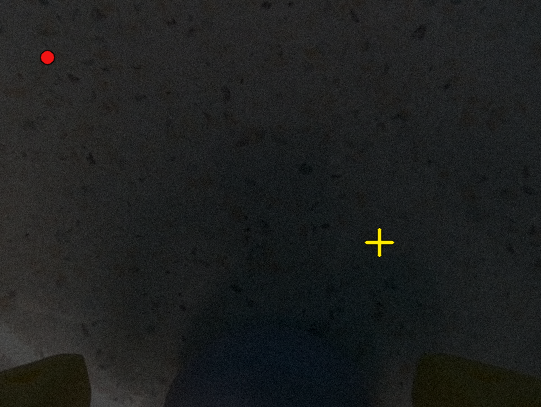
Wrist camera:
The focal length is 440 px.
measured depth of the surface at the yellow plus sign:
11 cm.
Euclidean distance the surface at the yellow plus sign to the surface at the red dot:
9 cm.
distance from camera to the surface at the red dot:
10 cm.
